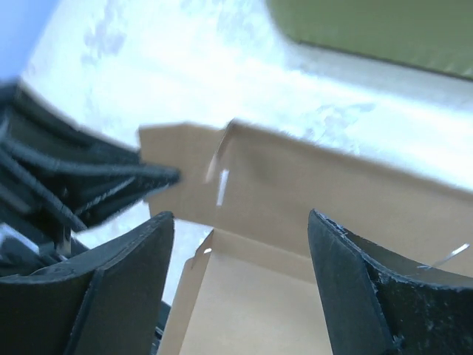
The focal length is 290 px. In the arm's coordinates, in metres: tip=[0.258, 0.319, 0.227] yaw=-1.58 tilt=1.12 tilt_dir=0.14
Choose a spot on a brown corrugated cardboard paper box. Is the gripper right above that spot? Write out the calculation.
Brown corrugated cardboard paper box: at (247, 299)
Where the gripper would land: (292, 234)
Error right in the picture ≈ -0.055 m
Error up in the picture ≈ -0.074 m
Picture right, in the arm's axes = (cos(yaw), sin(yaw)) = (cos(-1.58), sin(-1.58)) = (-0.009, -1.000)
Picture up, in the arm's axes = (-sin(yaw), cos(yaw)) = (1.000, -0.009)
Move = error right · picture right + error up · picture up = -0.055 · (-0.009, -1.000) + (-0.074) · (1.000, -0.009) = (-0.074, 0.056) m
Goal = tip + move = (0.258, 0.319) + (-0.074, 0.056) = (0.184, 0.375) m
Distance to move = √((-0.074)² + 0.056²) = 0.093 m
Lined up (within 0.02 m)? 0.093 ≥ 0.02, so no
